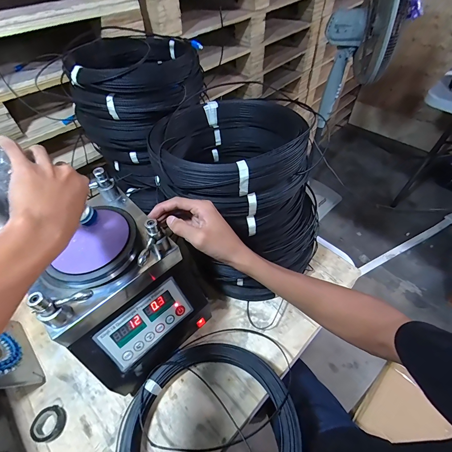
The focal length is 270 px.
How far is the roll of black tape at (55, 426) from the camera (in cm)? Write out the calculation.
Opposite edges: (48, 406), (48, 442)
Physical size ≈ 6.6 cm
Size in pixels = 442 - 406 = 36 px
Distance = focal length * physical size / size in pixels = 270 * 6.6 / 36 = 49.5 cm
